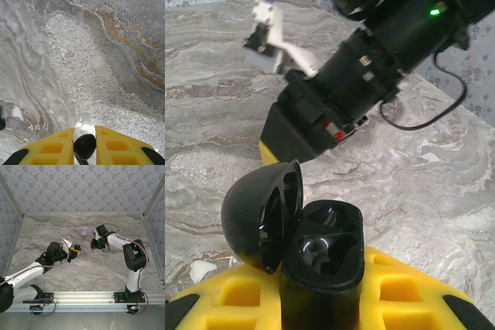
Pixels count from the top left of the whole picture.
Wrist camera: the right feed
> For this image, determine the depth of point (179, 64).
Approximately 0.379 m
> Where along the depth axis is the black charging case located at (322, 251), counting from the camera?
Approximately 0.073 m
> Compute the depth of point (179, 272) in camera coordinates.
Approximately 0.222 m
> From where this photo was taken, how far away is point (358, 41)?
Approximately 0.208 m
> how far away is point (455, 264) from the camera in this shot
Approximately 0.328 m
> Work out how far the black charging case located at (322, 251) is from point (179, 272).
Approximately 0.208 m
> In the actual world, point (358, 41) is how far from point (342, 114)?
Approximately 0.057 m
> How distant is point (284, 307) from point (254, 69)?
Approximately 0.428 m
